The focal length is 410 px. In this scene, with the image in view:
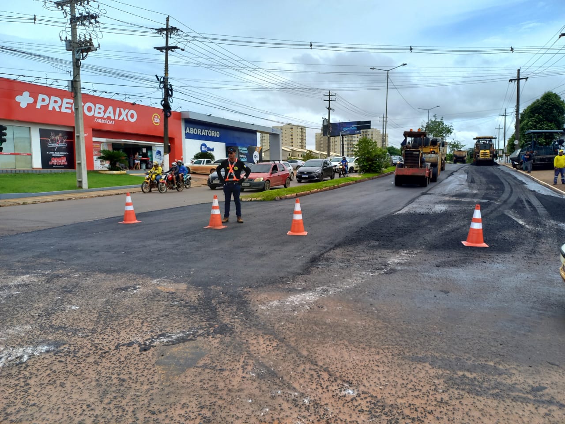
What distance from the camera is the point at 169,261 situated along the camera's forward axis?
672cm

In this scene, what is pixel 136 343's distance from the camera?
370cm

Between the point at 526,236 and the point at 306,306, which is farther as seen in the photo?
the point at 526,236

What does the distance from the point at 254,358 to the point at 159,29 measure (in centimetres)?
3078

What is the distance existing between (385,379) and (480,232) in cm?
576

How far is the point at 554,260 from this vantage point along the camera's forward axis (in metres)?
6.67

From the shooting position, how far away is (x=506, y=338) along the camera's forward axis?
12.4ft

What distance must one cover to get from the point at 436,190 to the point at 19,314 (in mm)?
17993

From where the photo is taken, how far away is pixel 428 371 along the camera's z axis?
3.22m

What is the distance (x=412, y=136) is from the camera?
25859 mm

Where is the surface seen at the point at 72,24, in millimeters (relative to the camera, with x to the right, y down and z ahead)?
(-11517, -10306, 22609)

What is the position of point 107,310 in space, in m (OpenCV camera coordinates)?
(-1.93, 1.08, 4.54)

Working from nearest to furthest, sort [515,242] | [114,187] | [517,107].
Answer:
[515,242] → [114,187] → [517,107]

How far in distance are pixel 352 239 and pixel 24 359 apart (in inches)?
244

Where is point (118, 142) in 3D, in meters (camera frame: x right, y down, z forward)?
(-13.67, -5.74, 34.25)

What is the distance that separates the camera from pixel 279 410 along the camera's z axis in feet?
8.93

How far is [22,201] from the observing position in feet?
57.8

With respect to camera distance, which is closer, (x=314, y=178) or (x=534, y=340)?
(x=534, y=340)

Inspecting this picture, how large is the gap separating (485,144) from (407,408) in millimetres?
48504

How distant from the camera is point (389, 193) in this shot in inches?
719

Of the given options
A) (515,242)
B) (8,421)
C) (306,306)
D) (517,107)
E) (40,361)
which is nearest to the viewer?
(8,421)

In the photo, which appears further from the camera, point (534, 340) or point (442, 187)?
point (442, 187)

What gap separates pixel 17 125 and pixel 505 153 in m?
67.8
